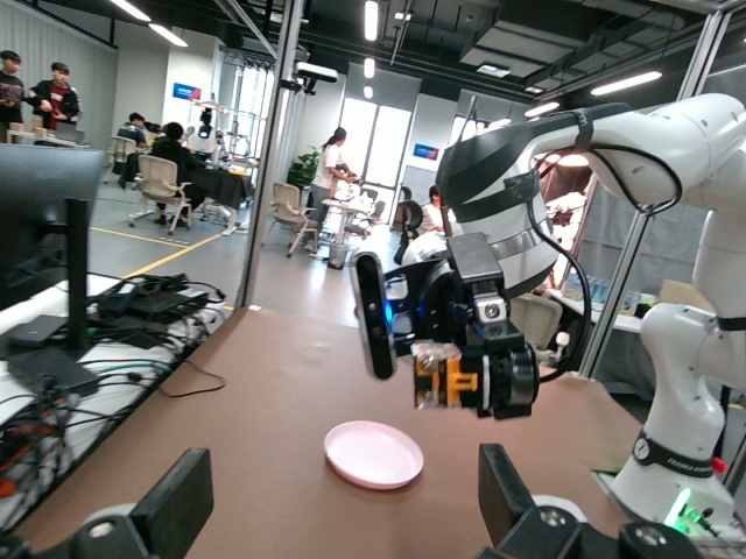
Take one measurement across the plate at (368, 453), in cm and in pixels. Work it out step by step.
Real size ≈ 18.1 cm
Edges: (324, 439), (419, 470)
Size in the image = √((419 - 324)² + (470 - 439)²) = 100 px
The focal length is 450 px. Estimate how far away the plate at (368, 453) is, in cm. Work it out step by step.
Distance = focal length × real size / size in the image = 450 × 18.1 / 100 = 81.5 cm
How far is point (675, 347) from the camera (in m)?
0.82
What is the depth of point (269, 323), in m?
1.36
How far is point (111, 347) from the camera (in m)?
0.99
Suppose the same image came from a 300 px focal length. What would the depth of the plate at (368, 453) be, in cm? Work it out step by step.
Distance = focal length × real size / size in the image = 300 × 18.1 / 100 = 54.3 cm
